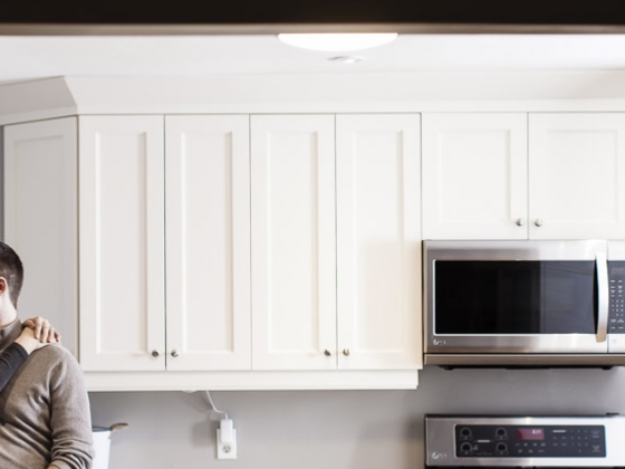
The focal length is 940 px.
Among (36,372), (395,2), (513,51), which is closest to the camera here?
(395,2)

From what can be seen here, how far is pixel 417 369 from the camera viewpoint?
324cm

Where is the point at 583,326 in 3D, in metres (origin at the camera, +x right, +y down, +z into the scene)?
(0.90, 0.31, 3.22)

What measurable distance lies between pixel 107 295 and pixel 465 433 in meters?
1.38

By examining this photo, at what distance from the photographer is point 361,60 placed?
300 cm

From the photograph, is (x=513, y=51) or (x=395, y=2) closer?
(x=395, y=2)

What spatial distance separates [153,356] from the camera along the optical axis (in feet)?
10.3

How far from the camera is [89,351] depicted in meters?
3.13

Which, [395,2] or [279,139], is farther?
[279,139]

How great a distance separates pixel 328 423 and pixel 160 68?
142 centimetres

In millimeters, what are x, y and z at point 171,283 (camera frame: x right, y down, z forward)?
(-479, 164, 3170)

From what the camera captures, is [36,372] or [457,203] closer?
[36,372]

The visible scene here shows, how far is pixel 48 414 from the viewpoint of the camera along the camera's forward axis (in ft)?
7.58

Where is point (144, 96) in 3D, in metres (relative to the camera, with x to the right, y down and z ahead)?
(-0.57, -0.46, 3.17)

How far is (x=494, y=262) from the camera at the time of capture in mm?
3182

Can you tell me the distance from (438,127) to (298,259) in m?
0.65

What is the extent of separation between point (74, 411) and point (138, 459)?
120cm

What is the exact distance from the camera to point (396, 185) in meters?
3.24

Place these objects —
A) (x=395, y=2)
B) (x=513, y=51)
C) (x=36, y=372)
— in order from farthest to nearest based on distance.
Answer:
(x=513, y=51), (x=36, y=372), (x=395, y=2)

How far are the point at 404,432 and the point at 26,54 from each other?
6.17 feet

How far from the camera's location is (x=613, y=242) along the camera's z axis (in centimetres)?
325

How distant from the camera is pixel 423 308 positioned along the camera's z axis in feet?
10.5

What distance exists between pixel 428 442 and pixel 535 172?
40.4 inches
